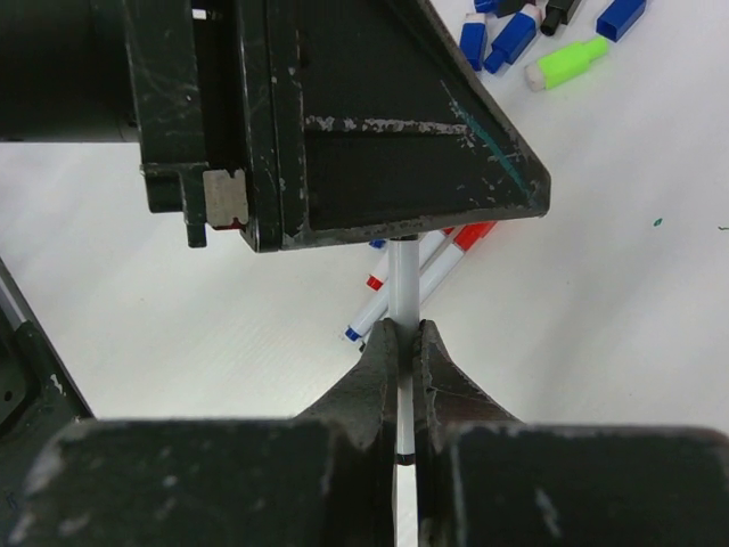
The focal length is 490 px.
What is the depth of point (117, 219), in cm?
32.4
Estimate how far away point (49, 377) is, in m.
0.305
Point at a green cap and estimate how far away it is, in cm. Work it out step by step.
Location: (565, 63)
Endpoints: (528, 82), (606, 43)
Apparent span = √((606 − 528)² + (82 − 43)²) = 87 px
True span ≈ 4.3 cm
Distance from the camera = focal length × true span / apparent span = 490 × 4.3 / 87 = 24.2 cm
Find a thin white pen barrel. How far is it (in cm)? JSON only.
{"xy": [403, 250], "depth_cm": 12.8}
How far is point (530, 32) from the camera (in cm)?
26.1
